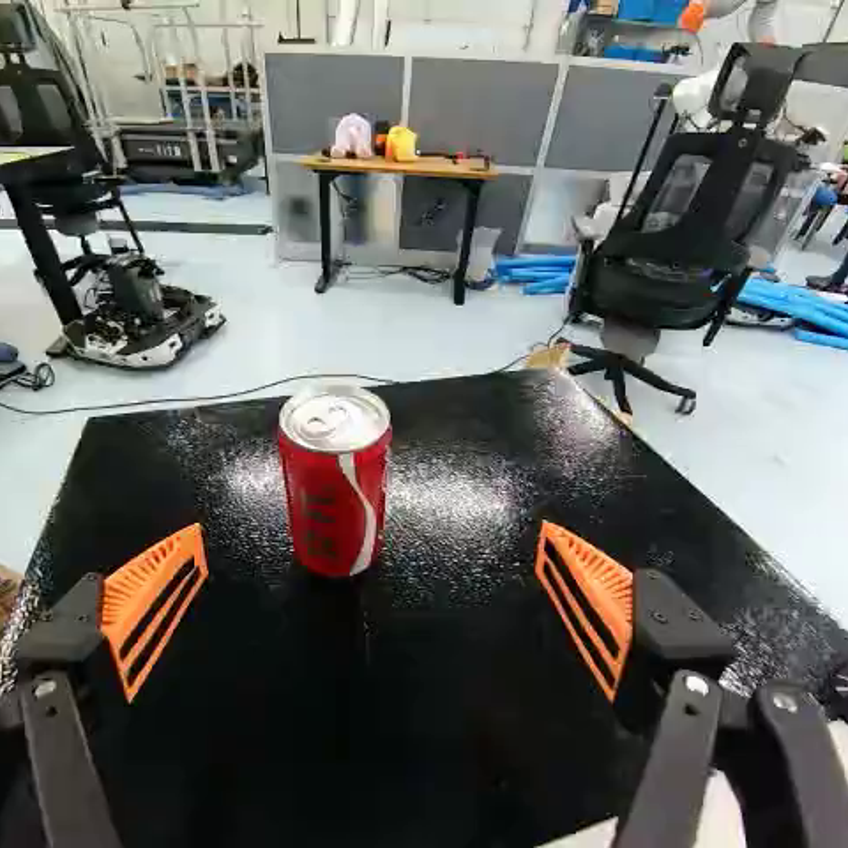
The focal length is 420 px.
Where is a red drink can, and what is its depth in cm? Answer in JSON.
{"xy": [336, 479], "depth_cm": 20.6}
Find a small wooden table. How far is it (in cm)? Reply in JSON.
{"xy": [393, 168], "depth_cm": 211.0}
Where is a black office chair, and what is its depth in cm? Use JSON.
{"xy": [693, 228], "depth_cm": 132.9}
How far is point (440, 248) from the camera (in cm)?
286.8
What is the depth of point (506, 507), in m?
0.30
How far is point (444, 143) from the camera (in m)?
2.50
